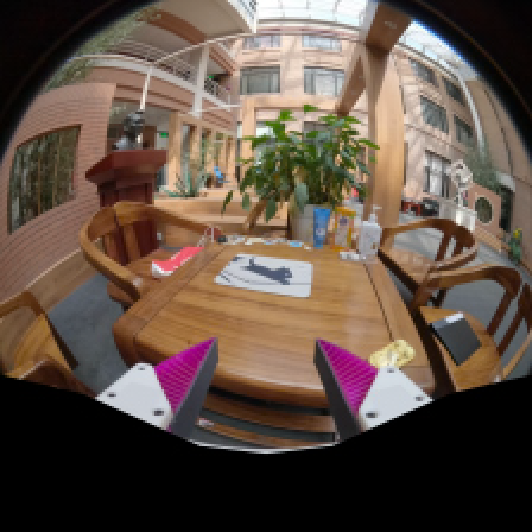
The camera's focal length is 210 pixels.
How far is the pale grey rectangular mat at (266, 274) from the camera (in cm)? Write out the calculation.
True span ≈ 26.2 cm
Edge pixels: (223, 269), (310, 280)
Apparent span = √((310 − 223)² + (280 − 269)²) = 88 px
Distance = focal length × true span ÷ apparent span = 210 × 26.2 ÷ 88 = 62.5 cm
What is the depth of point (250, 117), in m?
4.167
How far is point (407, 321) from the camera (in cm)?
40.8
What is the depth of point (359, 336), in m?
0.382
